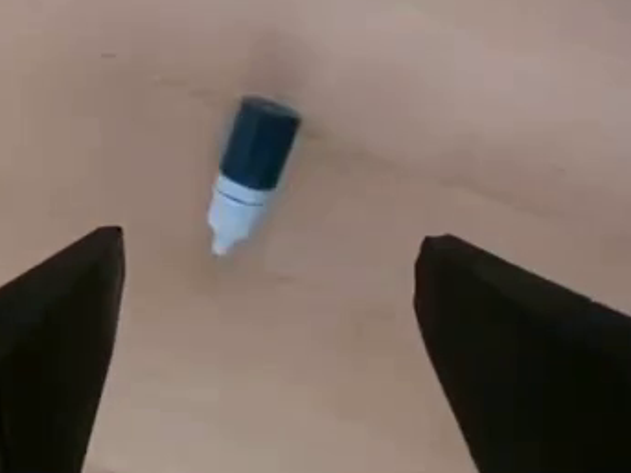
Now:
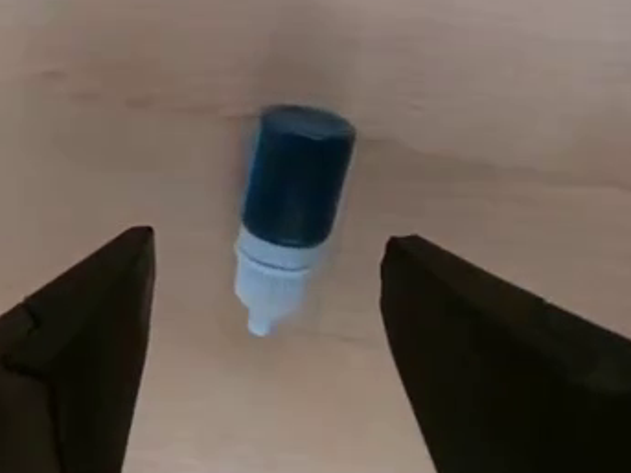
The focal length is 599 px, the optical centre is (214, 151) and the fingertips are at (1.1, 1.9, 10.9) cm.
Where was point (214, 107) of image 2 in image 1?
[209, 93]
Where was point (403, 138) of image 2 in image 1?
[334, 132]
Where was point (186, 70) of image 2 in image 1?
[195, 65]
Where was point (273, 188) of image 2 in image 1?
[241, 146]
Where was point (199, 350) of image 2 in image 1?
[174, 264]
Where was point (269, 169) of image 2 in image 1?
[242, 135]
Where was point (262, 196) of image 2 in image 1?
[235, 152]
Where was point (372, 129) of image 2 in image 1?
[314, 125]
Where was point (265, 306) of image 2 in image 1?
[228, 231]
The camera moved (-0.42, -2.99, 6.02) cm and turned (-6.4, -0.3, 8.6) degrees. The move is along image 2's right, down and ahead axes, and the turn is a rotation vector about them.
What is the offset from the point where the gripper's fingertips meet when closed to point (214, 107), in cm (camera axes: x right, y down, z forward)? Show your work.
In image 1: (209, 93)
Lens distortion: small
Corrected for the turn = (209, 93) rotated by (6.4, 0.3, -8.6) degrees = (198, 26)
Shift in y = 26 - 107 = -81 px
Pixels from centre = 26 - 151 = -125 px
Depth = (focal length · move down - pixels from centre · move ahead) / shift = (599 · (-2.99) - (-125) · 6.02) / (-81) = (-1791.01 - (-752.5)) / (-81) = -1038.51 / (-81) = 12.8 cm
Right of the camera = (x - centre x) · depth / focal length = (214 - 214) · 12.8 / 599 = 0.0 cm
Down from the camera = (y - centre y) · depth / focal length = (107 - 151) · 12.8 / 599 = -0.9 cm
Offset = (right, down, depth) - fingertips = (0.0, -0.9, 12.8) - (1.1, 1.9, 10.9) = (-1.1, -2.8, 1.9) cm
Between the fingers? no
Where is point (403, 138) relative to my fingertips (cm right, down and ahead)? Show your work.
In image 1: (334, 132)
Lens distortion: small
Corrected for the turn = (334, 132) rotated by (6.4, 0.3, -8.6) degrees = (329, 46)
Shift in y = 46 - 138 = -92 px
Pixels from centre = 46 - 151 = -105 px
Depth = (focal length · move down - pixels from centre · move ahead) / shift = (599 · (-2.99) - (-105) · 6.02) / (-92) = (-1791.01 - (-632.1)) / (-92) = -1158.91 / (-92) = 12.6 cm
Right of the camera = (x - centre x) · depth / focal length = (403 - 214) · 12.6 / 599 = 4.0 cm
Down from the camera = (y - centre y) · depth / focal length = (138 - 151) · 12.6 / 599 = -0.3 cm
Offset = (right, down, depth) - fingertips = (4.0, -0.3, 12.6) - (1.1, 1.9, 10.9) = (2.9, -2.2, 1.7) cm
Between the fingers? no
